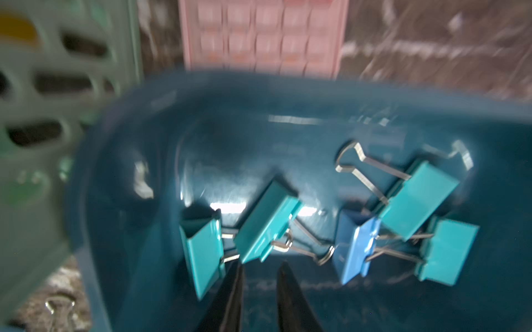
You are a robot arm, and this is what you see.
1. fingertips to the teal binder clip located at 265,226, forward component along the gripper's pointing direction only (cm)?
approx. 3.3 centimeters
